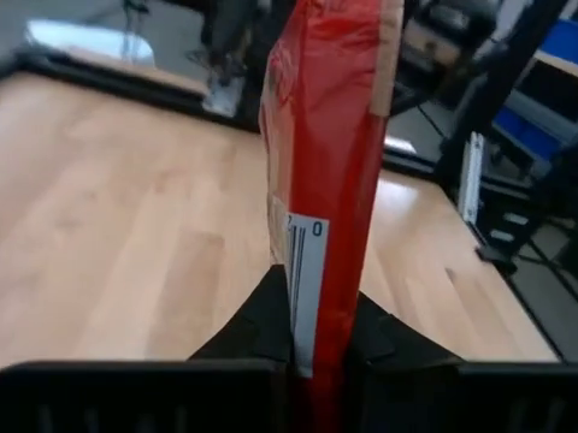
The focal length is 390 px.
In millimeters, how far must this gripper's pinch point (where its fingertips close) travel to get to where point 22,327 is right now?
254

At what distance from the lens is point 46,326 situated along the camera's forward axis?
0.886 ft

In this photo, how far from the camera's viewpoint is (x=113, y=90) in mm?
599

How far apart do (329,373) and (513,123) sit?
3.313 meters

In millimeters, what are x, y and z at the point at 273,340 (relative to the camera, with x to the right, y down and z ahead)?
(-3, 21, 65)

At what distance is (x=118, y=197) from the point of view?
41.1cm

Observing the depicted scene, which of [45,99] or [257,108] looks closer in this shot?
[45,99]

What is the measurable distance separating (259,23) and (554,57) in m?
2.814

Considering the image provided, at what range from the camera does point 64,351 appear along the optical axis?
0.853 feet

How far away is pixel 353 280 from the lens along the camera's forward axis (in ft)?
0.229

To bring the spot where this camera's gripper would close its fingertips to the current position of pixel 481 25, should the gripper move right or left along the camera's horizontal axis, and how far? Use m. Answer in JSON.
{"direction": "right", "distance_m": 0.093}

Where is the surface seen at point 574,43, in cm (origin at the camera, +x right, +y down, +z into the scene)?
(178.7, -108.4, 255.9)

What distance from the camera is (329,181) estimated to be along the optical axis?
68 mm

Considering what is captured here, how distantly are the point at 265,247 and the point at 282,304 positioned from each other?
0.346 m

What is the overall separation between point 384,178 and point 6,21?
360.6 cm

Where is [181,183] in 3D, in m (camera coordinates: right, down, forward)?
(-0.132, -0.040, 0.470)

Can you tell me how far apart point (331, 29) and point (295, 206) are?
0.031 m

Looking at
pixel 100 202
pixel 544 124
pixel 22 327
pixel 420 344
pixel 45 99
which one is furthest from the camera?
pixel 544 124

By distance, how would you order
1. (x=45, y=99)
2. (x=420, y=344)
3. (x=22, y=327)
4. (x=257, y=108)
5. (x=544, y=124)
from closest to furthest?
(x=420, y=344) < (x=22, y=327) < (x=45, y=99) < (x=257, y=108) < (x=544, y=124)

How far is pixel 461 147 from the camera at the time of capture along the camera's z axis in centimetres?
69.0

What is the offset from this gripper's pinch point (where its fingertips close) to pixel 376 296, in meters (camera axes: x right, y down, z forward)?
(0.089, 0.065, 0.310)

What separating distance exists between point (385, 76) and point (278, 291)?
0.048m

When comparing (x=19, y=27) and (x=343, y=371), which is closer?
(x=343, y=371)

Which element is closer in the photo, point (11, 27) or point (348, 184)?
point (348, 184)

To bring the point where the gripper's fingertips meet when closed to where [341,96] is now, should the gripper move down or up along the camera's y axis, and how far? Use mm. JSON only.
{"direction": "up", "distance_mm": 40}

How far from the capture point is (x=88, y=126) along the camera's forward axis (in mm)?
505

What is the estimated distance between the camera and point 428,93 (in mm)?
235
